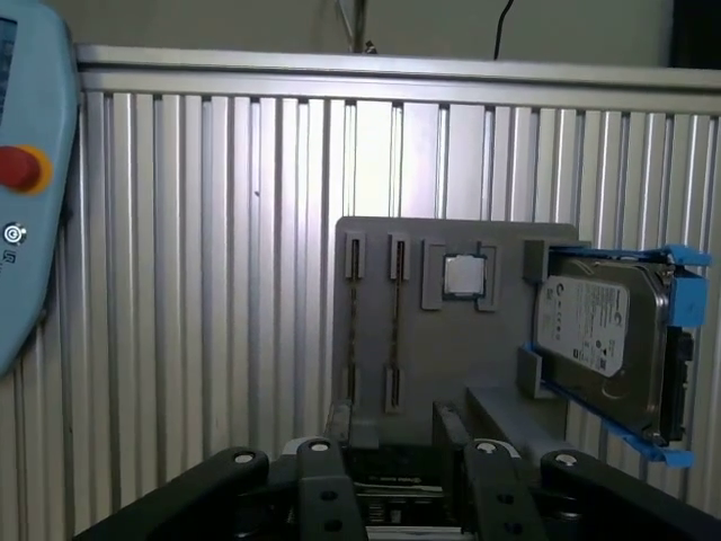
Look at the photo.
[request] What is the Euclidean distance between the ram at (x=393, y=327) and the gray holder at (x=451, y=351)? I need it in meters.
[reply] about 0.054 m
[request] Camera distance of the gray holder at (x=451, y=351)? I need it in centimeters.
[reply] about 38.1 cm
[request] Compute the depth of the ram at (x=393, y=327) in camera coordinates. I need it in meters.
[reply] about 0.376 m
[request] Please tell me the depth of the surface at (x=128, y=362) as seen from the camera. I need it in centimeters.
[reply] about 37.8 cm
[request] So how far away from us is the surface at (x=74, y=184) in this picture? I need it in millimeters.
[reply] about 365 mm
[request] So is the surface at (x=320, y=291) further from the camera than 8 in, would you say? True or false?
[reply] true
